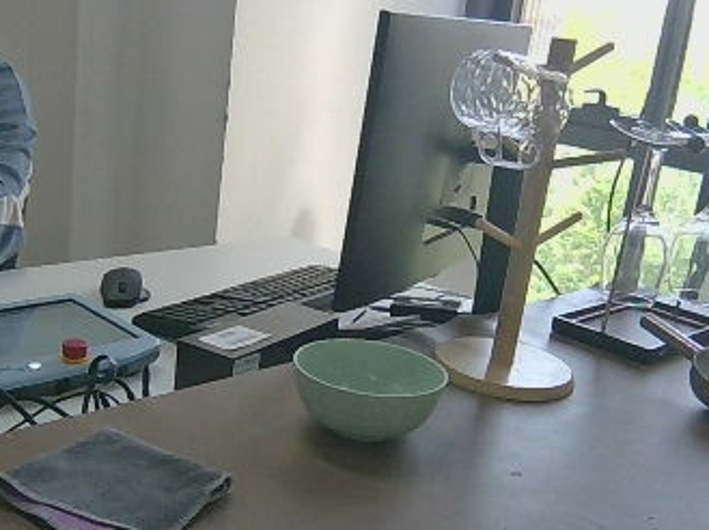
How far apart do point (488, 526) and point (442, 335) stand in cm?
43.7

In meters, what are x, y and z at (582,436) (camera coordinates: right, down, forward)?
(0.208, 0.156, 0.913)

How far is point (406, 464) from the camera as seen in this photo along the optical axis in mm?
811

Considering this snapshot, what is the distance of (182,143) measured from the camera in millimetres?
2585

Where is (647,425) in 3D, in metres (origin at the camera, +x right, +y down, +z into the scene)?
(0.278, 0.153, 0.956)

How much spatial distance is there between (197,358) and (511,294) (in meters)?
0.361

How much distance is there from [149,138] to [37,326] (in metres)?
1.486

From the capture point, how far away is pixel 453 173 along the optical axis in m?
1.268

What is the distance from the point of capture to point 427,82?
1.137 metres

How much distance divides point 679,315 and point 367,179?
481 mm

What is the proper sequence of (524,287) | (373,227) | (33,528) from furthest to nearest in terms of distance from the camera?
(373,227)
(524,287)
(33,528)

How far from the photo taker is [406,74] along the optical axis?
1.082m

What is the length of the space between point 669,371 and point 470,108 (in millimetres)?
401

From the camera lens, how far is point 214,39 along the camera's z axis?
97.82 inches

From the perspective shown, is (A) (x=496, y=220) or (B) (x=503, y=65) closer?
(B) (x=503, y=65)

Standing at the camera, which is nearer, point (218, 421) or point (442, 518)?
point (442, 518)

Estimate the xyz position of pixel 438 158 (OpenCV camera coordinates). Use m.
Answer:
(0.100, -0.127, 1.215)

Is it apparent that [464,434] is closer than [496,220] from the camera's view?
Yes

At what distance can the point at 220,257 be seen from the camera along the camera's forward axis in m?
1.752

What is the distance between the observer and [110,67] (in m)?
2.660

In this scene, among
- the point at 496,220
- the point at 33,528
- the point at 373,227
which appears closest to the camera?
the point at 33,528

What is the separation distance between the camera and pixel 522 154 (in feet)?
3.141

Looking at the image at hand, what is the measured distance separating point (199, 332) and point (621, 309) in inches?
20.87
